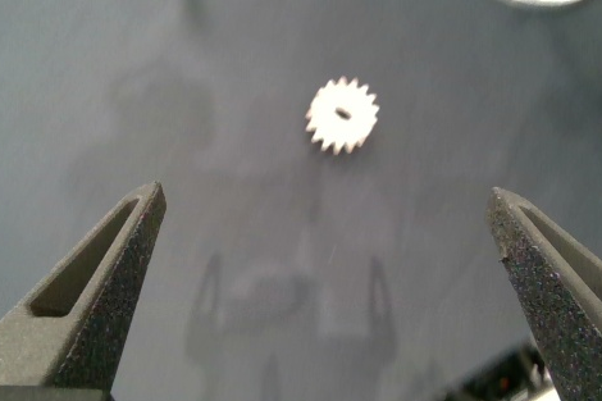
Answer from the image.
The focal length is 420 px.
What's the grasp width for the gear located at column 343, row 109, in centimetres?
It measures about 4.2 cm.

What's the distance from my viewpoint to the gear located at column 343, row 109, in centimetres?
Looks like 27.0 cm.

